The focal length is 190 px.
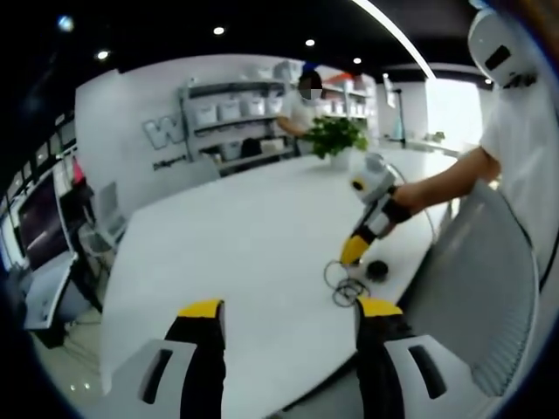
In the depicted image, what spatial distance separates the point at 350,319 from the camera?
225 mm

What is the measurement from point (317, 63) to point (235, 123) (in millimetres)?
2348

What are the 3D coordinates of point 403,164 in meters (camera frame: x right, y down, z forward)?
(0.764, -0.326, 1.001)

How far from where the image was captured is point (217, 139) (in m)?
2.484

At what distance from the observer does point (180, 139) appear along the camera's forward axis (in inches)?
85.15

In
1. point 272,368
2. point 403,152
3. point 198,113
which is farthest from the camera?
point 198,113

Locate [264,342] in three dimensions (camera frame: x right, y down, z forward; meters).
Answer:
(-0.029, 0.176, 0.211)

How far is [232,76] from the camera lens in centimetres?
222.1

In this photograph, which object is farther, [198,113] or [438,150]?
[438,150]

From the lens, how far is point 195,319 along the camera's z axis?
7.8 centimetres

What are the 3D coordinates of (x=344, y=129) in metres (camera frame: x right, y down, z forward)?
(0.302, -0.435, 0.846)

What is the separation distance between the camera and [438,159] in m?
1.149

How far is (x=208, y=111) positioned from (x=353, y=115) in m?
2.994

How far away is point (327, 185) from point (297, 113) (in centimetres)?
110.2

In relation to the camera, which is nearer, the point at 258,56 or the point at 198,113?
the point at 198,113

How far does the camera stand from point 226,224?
552 mm

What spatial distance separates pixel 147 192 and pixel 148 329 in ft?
8.615

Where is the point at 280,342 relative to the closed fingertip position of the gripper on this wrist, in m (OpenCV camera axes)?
(-0.010, 0.115, 0.094)

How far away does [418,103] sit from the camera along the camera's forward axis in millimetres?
3354

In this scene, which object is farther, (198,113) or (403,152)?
(198,113)

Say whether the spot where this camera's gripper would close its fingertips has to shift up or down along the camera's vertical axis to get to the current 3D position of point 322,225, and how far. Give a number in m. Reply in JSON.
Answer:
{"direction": "up", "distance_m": 0.030}

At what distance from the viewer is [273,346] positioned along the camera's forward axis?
205 mm

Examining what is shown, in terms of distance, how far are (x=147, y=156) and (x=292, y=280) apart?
269.2 cm

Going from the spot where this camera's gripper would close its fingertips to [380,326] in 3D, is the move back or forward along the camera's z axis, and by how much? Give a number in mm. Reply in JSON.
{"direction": "back", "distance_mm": 44}

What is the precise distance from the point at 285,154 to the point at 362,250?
297.0 centimetres

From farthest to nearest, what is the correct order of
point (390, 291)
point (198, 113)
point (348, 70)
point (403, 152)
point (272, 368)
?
point (348, 70)
point (198, 113)
point (403, 152)
point (390, 291)
point (272, 368)

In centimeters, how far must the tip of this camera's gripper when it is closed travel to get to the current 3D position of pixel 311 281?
20.7
